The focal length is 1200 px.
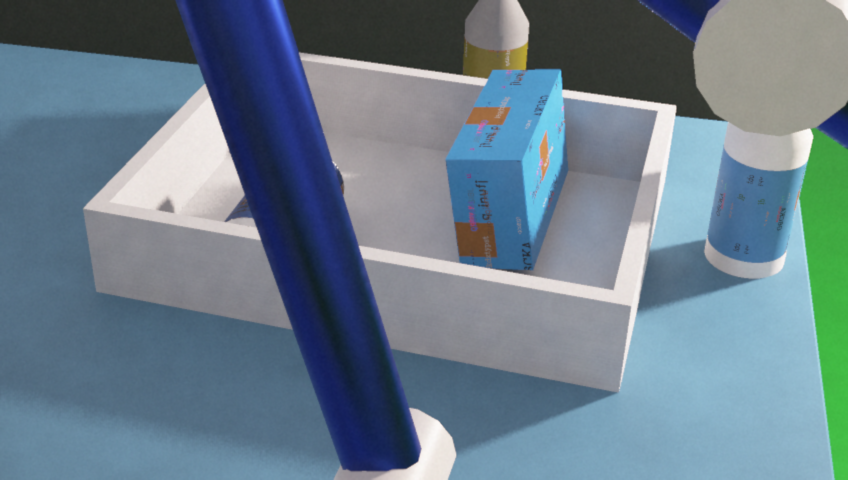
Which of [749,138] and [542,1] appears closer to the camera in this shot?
[749,138]

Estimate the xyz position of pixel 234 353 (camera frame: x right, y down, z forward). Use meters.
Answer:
(-0.136, 0.081, 0.859)

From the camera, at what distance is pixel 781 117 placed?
39.7 cm

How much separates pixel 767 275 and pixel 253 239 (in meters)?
0.407

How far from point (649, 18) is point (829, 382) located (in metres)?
0.819

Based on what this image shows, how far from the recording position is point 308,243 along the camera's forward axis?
506mm

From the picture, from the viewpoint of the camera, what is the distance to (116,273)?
35.47 inches

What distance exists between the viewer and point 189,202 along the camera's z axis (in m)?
1.020

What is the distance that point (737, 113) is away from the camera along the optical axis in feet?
1.315

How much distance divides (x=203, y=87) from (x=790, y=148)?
0.492 m

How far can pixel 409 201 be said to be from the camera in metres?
1.030

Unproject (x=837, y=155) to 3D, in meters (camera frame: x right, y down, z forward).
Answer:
(0.885, -0.181, 2.569)

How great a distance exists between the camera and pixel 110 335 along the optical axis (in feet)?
2.863

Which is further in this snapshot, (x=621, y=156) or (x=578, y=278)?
(x=621, y=156)

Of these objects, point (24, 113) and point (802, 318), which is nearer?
point (802, 318)

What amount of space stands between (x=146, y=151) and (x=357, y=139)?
0.234 meters

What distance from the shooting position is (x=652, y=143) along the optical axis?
38.42 inches
